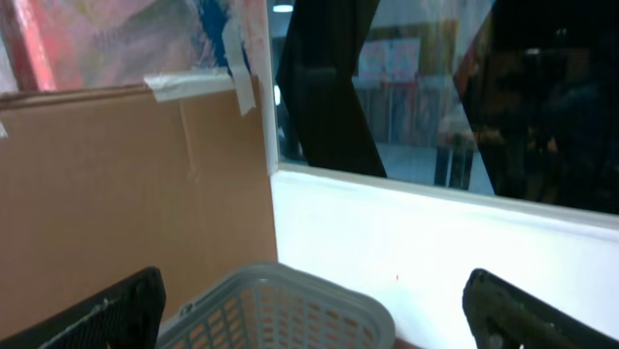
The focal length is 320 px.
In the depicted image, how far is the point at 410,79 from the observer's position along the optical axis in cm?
58.9

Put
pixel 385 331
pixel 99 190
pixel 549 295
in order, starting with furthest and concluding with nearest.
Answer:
pixel 549 295 > pixel 99 190 > pixel 385 331

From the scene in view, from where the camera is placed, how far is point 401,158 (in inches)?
25.37

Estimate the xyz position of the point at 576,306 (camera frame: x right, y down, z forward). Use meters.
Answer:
(0.441, 0.218, 0.511)

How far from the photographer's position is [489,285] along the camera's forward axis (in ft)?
0.274

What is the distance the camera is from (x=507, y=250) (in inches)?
21.67

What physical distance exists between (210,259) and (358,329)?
1.185 feet

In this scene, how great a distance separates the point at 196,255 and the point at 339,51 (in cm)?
51.6

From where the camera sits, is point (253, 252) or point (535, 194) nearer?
point (535, 194)

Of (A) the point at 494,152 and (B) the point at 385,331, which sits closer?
(B) the point at 385,331

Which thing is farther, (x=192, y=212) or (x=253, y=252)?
(x=253, y=252)

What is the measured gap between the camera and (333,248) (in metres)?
0.774

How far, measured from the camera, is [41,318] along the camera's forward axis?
0.450m

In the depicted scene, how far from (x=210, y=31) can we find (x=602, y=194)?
0.728 metres

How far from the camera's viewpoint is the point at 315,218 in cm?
78.1

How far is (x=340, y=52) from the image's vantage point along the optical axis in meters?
0.648

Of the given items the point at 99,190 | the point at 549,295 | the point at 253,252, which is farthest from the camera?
the point at 253,252

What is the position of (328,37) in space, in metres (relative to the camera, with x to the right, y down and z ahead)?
(0.040, -0.284, 0.651)

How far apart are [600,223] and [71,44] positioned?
823 mm

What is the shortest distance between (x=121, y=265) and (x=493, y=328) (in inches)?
23.22

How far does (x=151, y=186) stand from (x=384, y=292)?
1.774 ft

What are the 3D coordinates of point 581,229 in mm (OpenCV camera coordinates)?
(428, 87, 487)

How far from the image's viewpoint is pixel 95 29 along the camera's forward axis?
45.4 cm
